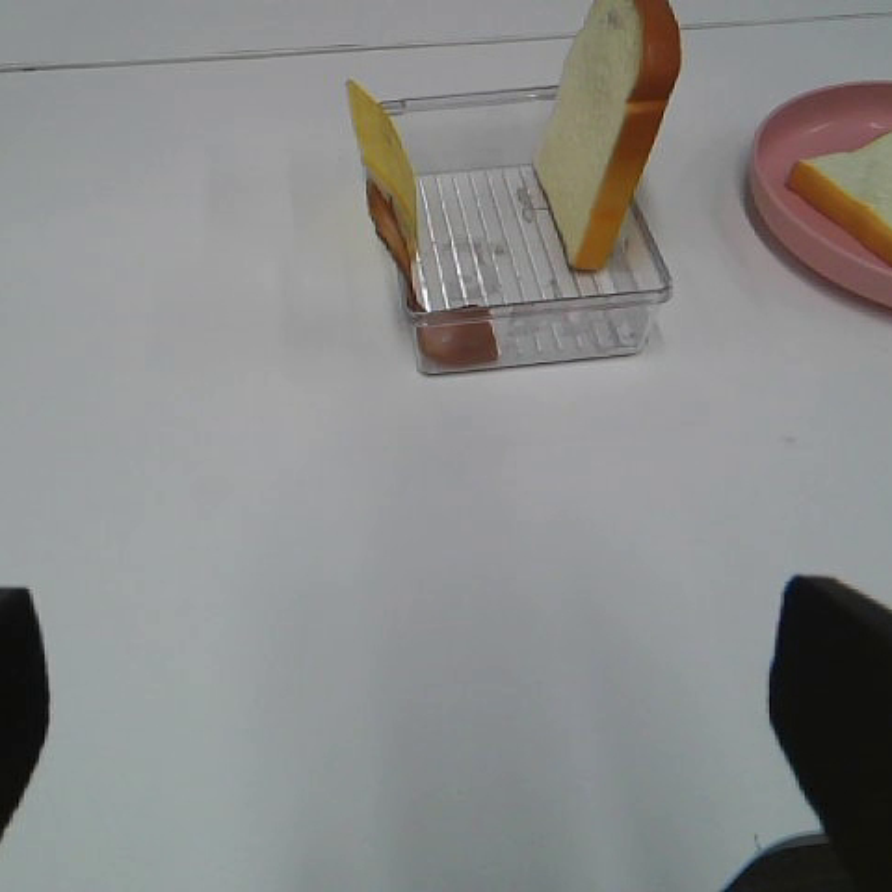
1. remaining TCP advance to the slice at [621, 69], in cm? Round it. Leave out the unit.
39
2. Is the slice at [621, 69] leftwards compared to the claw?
nope
